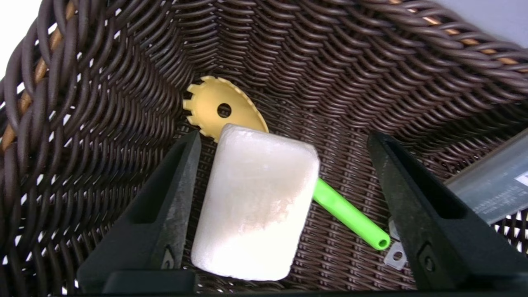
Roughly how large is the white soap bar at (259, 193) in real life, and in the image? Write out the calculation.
True span ≈ 8.4 cm
Edges: (238, 278), (274, 134)
Span in the image = √((274 - 238)² + (278 - 134)²) = 148 px
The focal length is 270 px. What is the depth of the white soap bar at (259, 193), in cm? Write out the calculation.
Distance = focal length · true span / span in the image = 270 · 8.4 / 148 = 15.3 cm
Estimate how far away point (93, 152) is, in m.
0.120
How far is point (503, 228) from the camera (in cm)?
19.5
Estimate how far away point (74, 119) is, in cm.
10.4
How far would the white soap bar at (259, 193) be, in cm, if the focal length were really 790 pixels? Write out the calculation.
Distance = focal length · true span / span in the image = 790 · 8.4 / 148 = 44.8 cm
